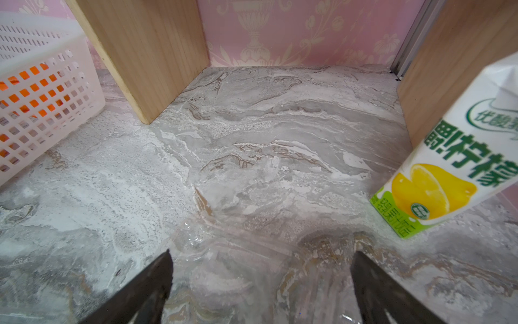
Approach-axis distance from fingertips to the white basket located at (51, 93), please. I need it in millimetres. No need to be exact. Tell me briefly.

Around 167mm forward.

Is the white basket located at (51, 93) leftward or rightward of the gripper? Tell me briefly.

Easy: left.

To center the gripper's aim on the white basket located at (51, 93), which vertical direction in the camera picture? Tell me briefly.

Direction: up.

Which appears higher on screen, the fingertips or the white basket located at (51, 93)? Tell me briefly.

The white basket located at (51, 93) is higher in the picture.

